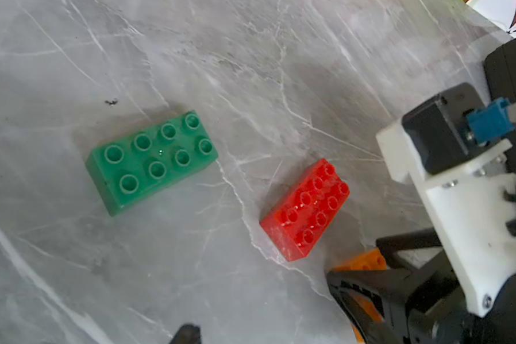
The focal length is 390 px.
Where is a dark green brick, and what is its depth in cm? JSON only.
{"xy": [151, 161], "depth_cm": 20.9}
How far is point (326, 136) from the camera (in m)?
0.319
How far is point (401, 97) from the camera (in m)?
0.400
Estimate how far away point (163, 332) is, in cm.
19.9
